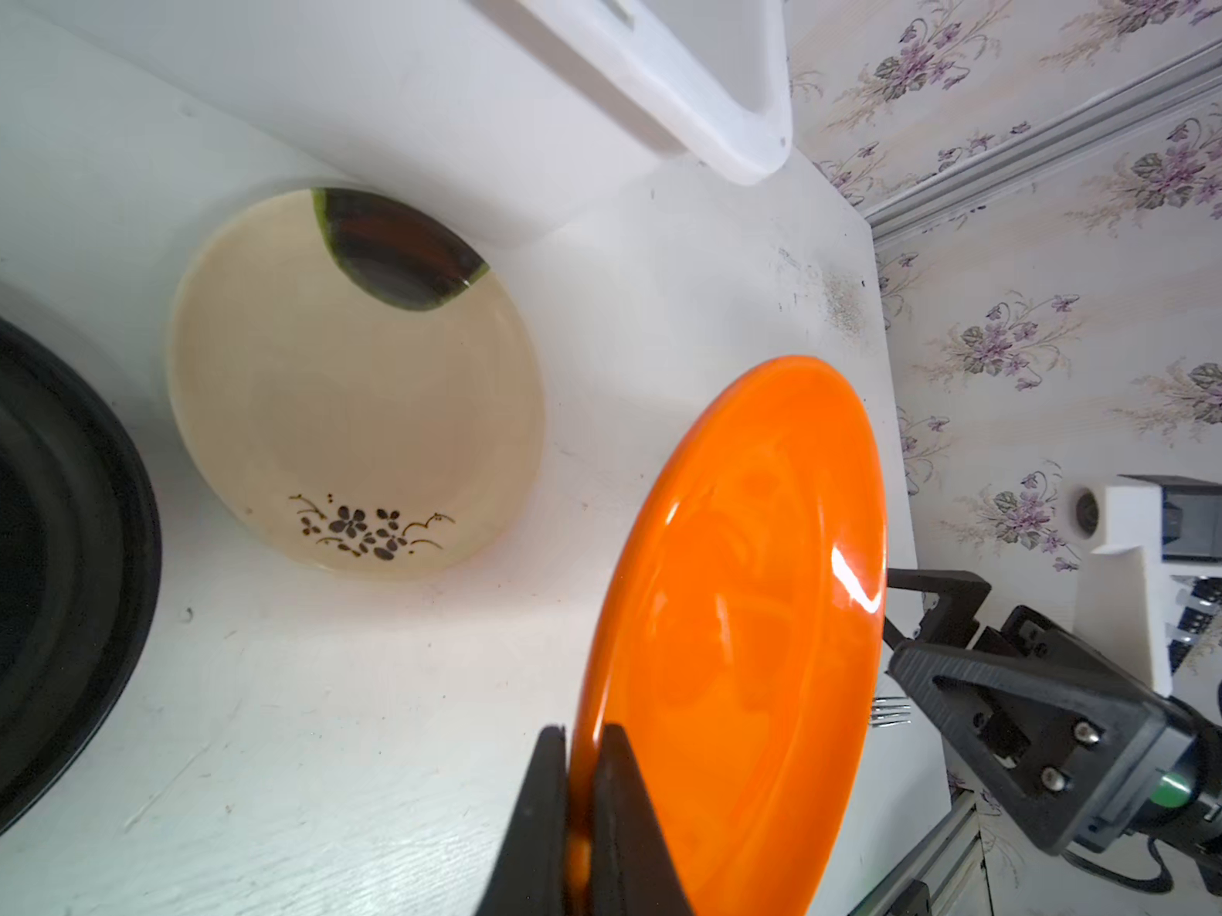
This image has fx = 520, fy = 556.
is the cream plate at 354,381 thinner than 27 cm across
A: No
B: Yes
B

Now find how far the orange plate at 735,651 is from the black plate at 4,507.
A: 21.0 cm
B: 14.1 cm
A

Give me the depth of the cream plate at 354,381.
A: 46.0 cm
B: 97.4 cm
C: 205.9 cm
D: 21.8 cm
D

